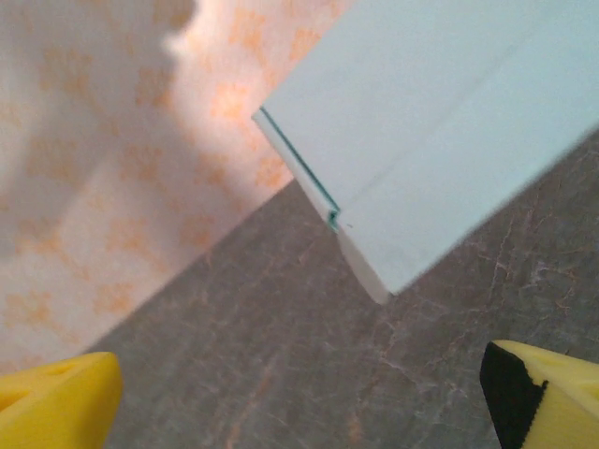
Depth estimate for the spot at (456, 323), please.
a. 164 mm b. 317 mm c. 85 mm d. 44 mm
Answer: b
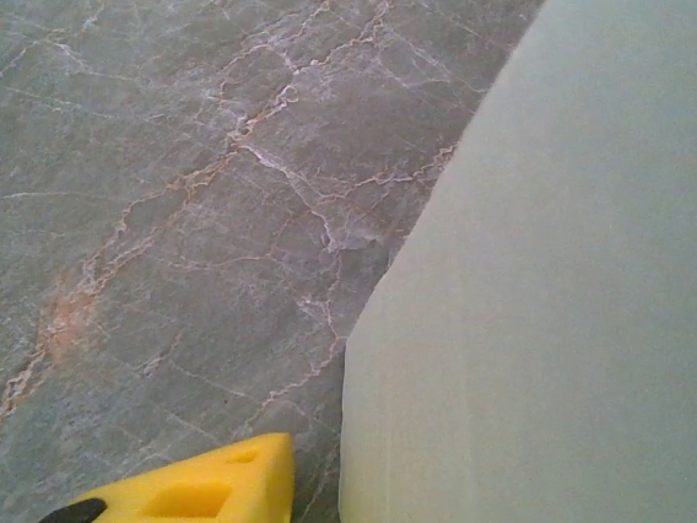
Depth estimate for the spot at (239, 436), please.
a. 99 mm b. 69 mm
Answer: a
